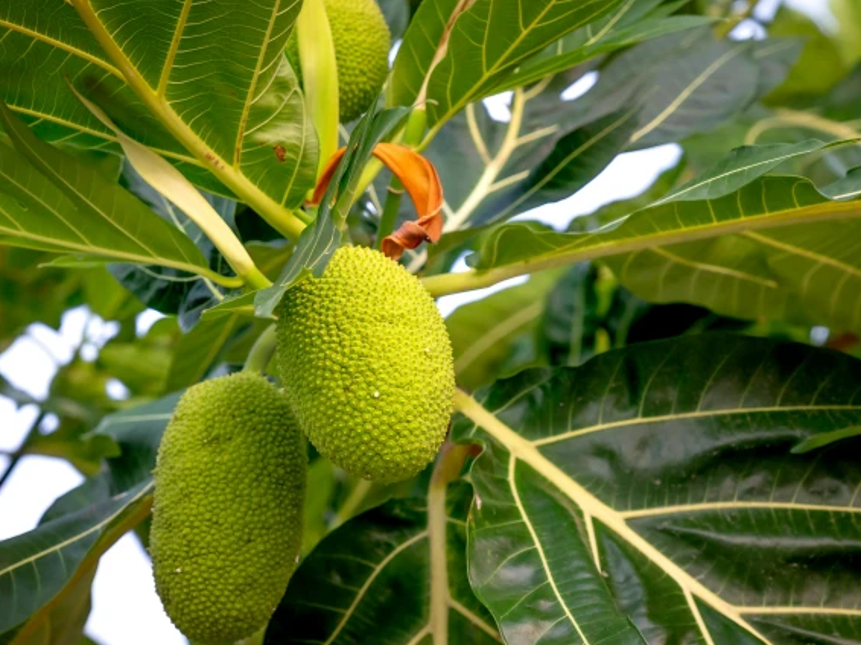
What depth would a depth sensor at the camera report for pixel (137,248)?
816 mm
Would you say the small breadfruit fruit @ (227,508) lies more than 1000 mm from where the camera is? Return a boolean.
False
Of pixel (730,266) and the large green leaf @ (23,193), which has the smaller depth?
The large green leaf @ (23,193)
What's the depth to pixel (575,479)?
869 mm
